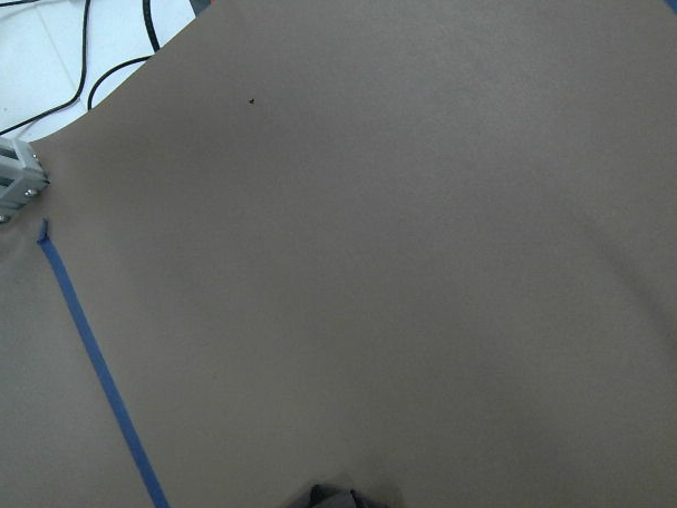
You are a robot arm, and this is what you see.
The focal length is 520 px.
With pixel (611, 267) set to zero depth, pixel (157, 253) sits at 3.7 inches.
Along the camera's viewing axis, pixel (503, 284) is 10.6 inches out.
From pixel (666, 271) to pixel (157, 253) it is 11.7 inches.
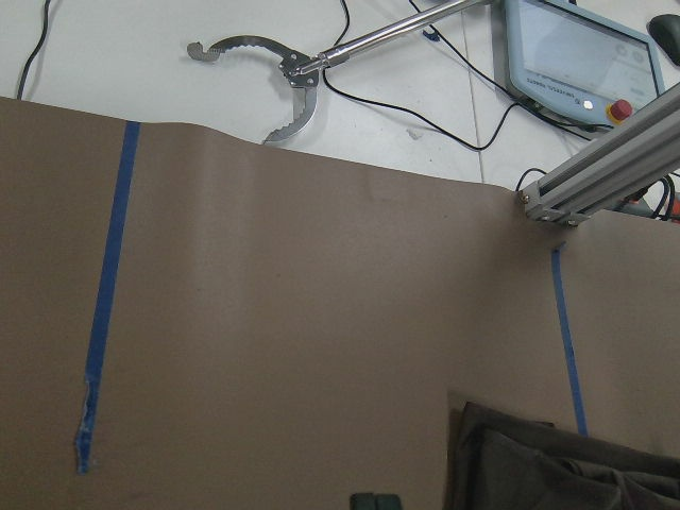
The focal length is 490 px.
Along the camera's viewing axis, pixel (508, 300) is 18.0 inches out.
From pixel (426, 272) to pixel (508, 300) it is 3.4 inches.
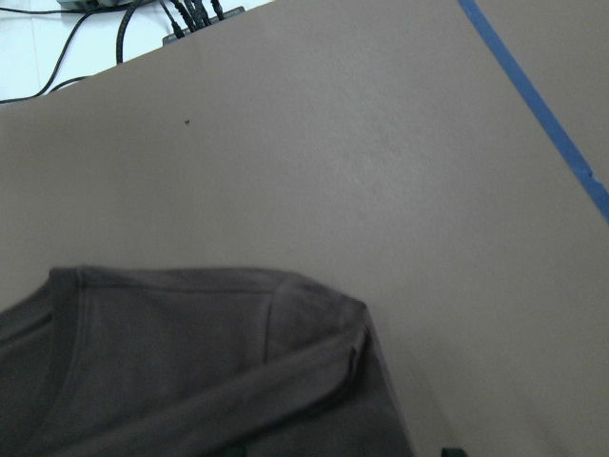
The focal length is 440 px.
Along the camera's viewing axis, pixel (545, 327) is 9.1 inches out.
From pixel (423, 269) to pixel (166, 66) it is 9.7 inches.
